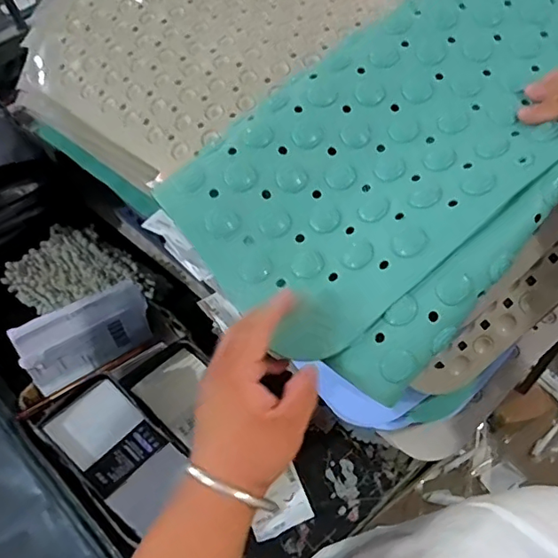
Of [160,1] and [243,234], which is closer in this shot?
[243,234]

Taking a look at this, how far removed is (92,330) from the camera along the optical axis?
2.292 ft

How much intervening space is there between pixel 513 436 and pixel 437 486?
26.0cm

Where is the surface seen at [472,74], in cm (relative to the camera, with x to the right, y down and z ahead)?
(18.0, -18.6, 48.3)

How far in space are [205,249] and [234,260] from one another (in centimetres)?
2.5

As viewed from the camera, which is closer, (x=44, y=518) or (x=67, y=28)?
(x=44, y=518)

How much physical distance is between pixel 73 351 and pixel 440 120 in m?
0.53

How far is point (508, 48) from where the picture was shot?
488mm

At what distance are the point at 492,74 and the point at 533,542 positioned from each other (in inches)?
16.26

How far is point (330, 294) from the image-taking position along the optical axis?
0.42 m

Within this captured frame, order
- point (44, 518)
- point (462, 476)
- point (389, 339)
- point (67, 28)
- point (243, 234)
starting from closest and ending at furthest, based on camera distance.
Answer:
point (389, 339) < point (243, 234) < point (44, 518) < point (67, 28) < point (462, 476)

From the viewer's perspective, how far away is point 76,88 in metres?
0.71

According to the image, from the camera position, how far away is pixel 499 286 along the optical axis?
18.53 inches

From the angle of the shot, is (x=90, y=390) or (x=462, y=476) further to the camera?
(x=462, y=476)

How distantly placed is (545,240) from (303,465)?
1.327ft

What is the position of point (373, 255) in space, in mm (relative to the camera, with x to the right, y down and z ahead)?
(78, -18, 420)

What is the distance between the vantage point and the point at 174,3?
0.70 m

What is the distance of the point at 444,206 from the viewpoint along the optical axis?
1.342 feet

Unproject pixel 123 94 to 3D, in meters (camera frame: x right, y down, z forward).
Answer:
(-0.176, -0.212, 0.672)

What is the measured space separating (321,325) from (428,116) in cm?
21.8

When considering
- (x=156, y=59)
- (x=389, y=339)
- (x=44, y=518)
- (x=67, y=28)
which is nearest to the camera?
(x=389, y=339)

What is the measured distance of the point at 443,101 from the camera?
18.78 inches

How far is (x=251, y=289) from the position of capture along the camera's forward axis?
0.44 meters
